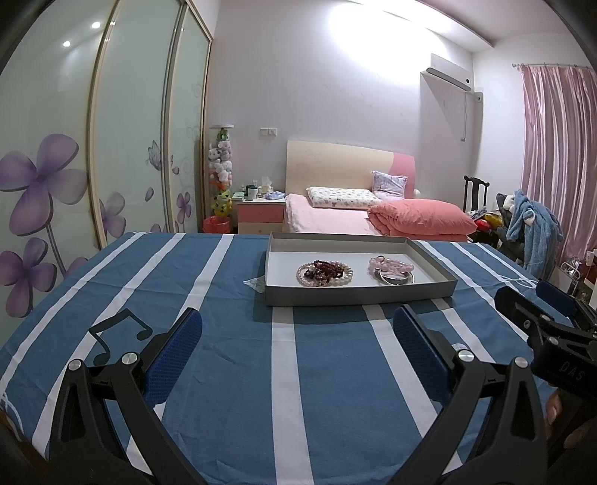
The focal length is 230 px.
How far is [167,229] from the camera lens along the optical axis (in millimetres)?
1500

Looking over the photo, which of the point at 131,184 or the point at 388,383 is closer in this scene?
the point at 388,383

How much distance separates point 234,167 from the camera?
87.19 inches

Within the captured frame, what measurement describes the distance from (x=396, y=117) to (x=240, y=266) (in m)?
2.59

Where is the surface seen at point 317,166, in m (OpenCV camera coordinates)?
(0.202, -0.768, 2.235)

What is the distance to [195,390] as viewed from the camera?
17.1cm

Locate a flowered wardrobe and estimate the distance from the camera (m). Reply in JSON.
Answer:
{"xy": [112, 149], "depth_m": 0.750}

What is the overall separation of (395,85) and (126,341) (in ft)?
9.69

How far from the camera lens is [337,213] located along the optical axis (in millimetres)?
1830

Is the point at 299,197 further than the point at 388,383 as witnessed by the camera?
Yes

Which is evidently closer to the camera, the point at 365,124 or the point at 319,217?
the point at 319,217

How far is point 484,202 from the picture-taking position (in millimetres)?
2148

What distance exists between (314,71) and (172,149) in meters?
1.63

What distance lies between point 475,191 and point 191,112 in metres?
3.14

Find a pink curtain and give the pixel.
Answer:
[560,149]

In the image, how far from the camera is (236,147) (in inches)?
84.50

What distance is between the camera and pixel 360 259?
1.510 feet

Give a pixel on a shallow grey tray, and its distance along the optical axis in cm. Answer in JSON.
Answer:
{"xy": [360, 295], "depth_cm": 30.9}

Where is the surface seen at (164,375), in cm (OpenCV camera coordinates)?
(-4.7, 4.8, 6.2)

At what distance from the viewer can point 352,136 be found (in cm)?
221.9
